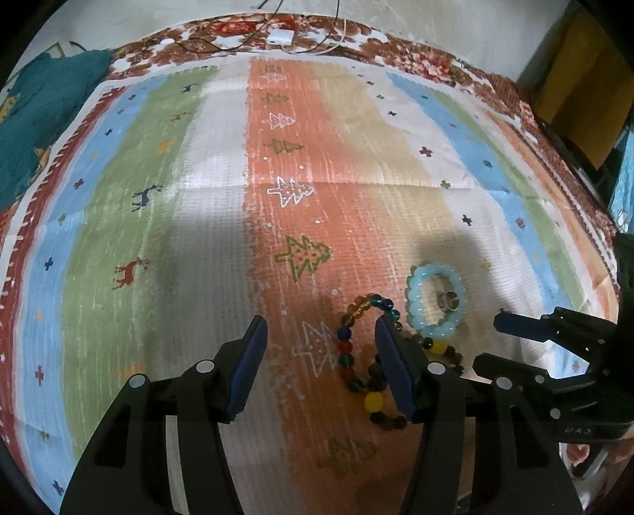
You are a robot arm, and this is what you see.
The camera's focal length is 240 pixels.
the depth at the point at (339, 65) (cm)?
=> 41.7
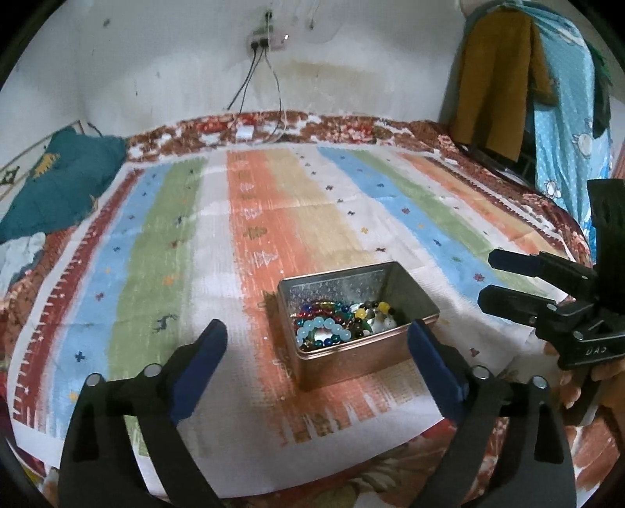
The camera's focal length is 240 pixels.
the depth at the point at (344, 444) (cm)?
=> 16.6
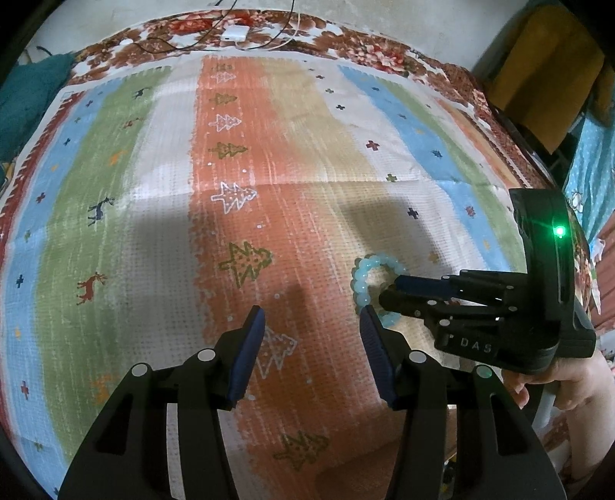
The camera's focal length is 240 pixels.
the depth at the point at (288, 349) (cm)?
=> 16.1
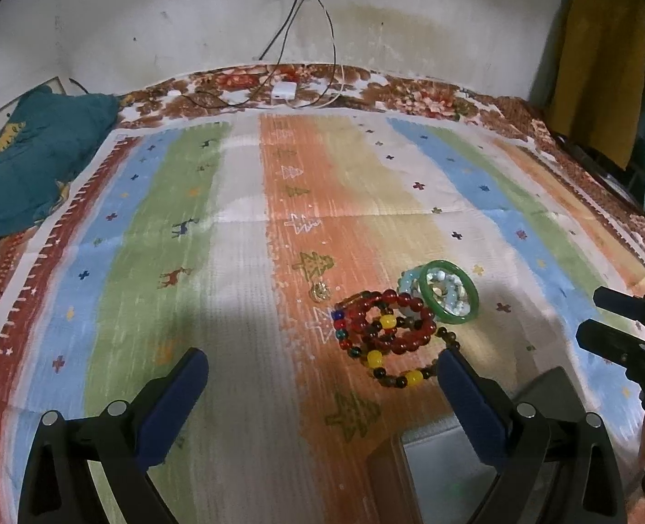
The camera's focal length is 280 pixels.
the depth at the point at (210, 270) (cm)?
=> 26.7
